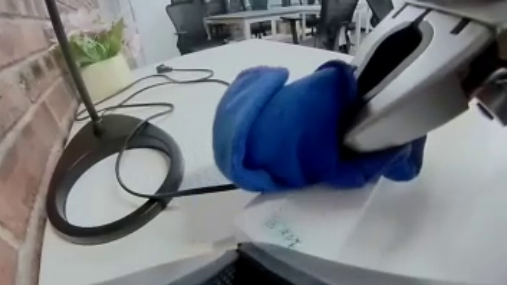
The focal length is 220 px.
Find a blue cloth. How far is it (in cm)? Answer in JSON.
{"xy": [277, 134], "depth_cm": 10.4}
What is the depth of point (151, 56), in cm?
335.0
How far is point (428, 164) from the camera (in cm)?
16.2
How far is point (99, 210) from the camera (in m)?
0.17
